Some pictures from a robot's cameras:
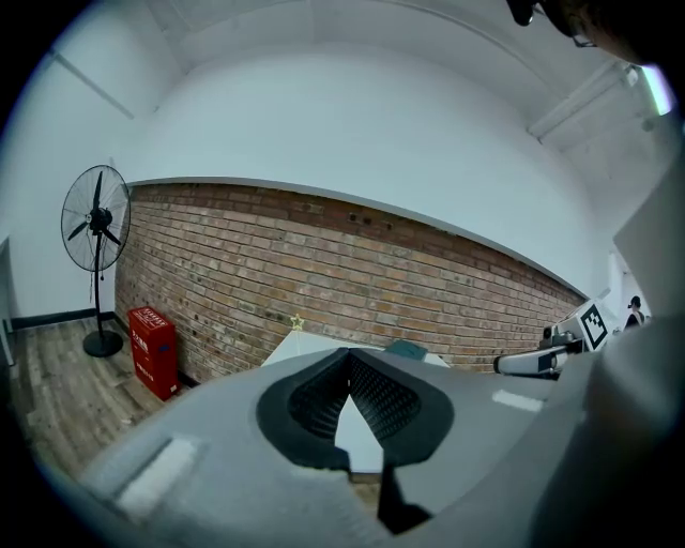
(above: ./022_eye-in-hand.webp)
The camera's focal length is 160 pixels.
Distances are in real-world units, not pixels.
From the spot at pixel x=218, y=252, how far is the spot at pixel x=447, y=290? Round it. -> about 130 centimetres
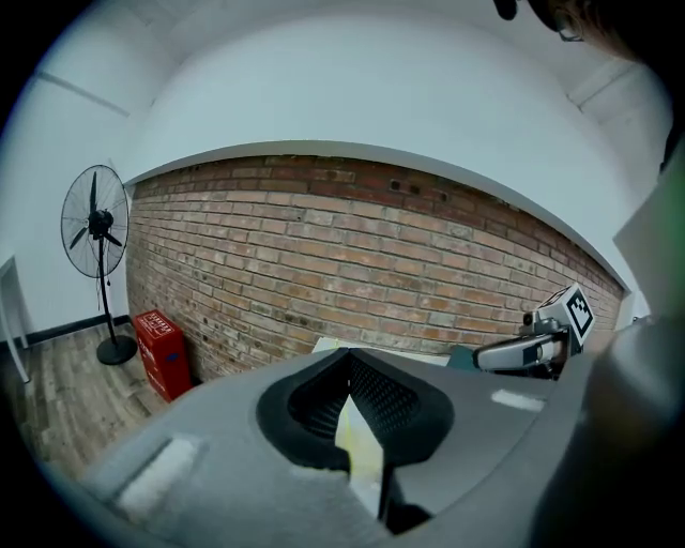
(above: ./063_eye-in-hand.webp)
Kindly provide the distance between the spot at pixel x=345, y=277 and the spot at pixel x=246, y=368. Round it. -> about 70 centimetres
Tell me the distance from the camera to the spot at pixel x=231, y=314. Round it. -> about 66 centimetres
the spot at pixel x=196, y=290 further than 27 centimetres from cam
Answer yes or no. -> yes
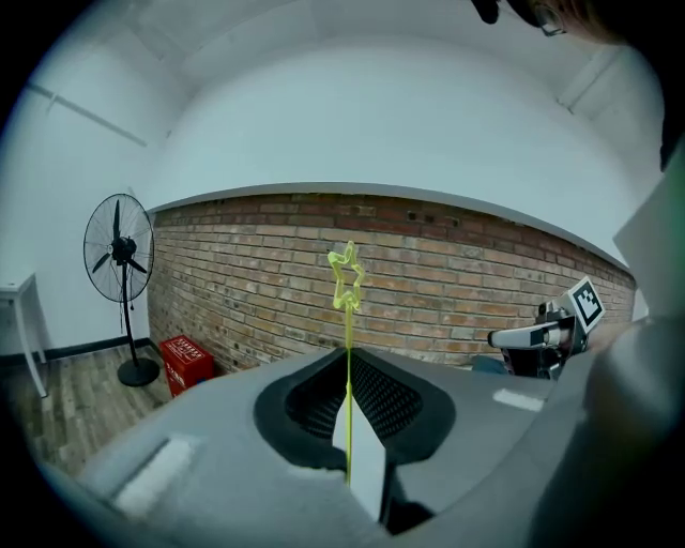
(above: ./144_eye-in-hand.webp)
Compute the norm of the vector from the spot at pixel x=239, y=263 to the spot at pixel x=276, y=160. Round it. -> about 55 centimetres
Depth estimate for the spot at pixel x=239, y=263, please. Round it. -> about 77 centimetres
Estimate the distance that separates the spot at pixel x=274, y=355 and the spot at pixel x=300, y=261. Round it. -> about 49 centimetres
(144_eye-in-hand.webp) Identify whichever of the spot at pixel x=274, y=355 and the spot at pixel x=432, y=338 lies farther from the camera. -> the spot at pixel x=274, y=355
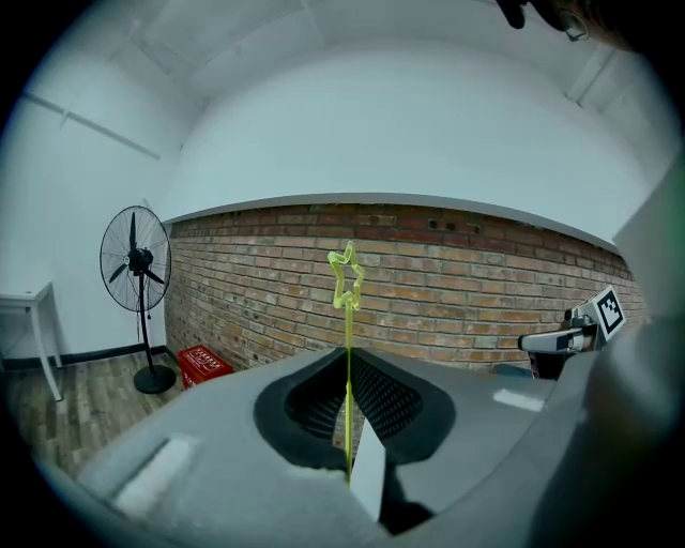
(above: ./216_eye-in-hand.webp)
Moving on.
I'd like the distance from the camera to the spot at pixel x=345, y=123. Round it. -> about 57 centimetres
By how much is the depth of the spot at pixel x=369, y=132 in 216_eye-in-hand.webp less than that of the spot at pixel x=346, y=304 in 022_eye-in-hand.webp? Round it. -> 25 centimetres
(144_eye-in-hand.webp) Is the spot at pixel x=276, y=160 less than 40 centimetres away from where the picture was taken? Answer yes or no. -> no
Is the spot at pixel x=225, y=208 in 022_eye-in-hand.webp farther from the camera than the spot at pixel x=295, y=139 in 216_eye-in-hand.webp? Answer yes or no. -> yes
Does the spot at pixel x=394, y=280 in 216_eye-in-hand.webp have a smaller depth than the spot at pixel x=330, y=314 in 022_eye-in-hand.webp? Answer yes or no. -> yes
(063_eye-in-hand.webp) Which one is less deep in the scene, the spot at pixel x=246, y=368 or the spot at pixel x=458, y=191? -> the spot at pixel x=458, y=191
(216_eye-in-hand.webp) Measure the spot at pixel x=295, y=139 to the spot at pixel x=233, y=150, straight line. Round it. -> about 51 centimetres
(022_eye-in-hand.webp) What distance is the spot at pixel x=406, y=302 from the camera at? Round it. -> about 79 centimetres
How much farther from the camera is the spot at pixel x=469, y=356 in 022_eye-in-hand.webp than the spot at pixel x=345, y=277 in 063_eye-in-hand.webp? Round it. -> 20 centimetres
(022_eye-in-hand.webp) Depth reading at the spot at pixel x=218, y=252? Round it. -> about 78 centimetres
